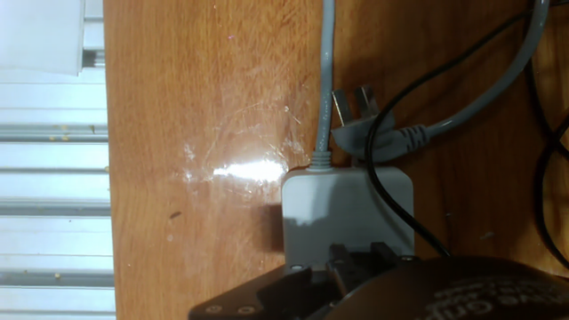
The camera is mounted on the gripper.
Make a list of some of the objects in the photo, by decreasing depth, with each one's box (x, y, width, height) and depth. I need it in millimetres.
- gray power plug: [332, 85, 97, 77], 217 mm
- white power strip: [282, 167, 132, 102], 213 mm

